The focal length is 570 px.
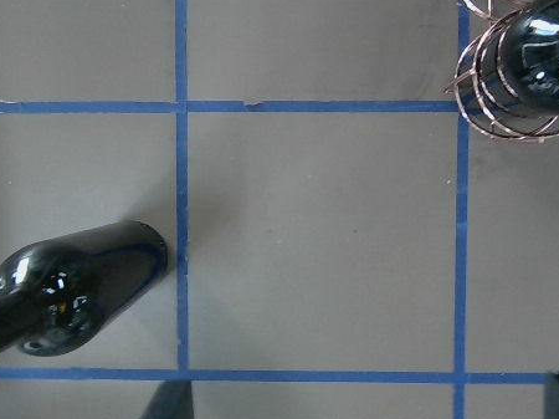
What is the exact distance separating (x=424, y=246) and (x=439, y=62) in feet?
0.52

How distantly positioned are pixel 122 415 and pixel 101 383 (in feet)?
0.12

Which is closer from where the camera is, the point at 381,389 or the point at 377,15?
the point at 377,15

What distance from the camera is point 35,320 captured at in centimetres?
33.7

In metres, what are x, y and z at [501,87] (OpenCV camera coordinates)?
(0.140, -0.077, 0.349)

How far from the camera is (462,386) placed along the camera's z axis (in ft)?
1.66

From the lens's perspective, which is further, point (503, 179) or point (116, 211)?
point (116, 211)

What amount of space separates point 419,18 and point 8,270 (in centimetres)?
36.2

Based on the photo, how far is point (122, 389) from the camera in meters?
0.54

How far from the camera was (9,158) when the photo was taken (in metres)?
0.53

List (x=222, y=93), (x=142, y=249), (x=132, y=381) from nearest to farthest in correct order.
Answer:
(x=142, y=249)
(x=222, y=93)
(x=132, y=381)

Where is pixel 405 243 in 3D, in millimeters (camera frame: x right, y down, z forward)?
(110, 29, 496)

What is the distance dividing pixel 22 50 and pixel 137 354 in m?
0.29

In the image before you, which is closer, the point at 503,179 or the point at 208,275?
the point at 503,179

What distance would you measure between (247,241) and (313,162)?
9.1 centimetres

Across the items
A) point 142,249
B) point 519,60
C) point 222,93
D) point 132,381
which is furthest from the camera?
point 132,381

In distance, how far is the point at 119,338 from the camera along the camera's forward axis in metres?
0.54

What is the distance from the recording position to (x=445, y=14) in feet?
1.54

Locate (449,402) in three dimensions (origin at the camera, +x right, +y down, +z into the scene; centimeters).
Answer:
(15.0, 17.0, 50.9)

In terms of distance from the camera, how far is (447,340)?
1.648 ft

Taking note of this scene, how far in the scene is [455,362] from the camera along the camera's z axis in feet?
1.65

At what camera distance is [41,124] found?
20.45 inches

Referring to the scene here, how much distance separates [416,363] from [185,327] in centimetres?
20.7
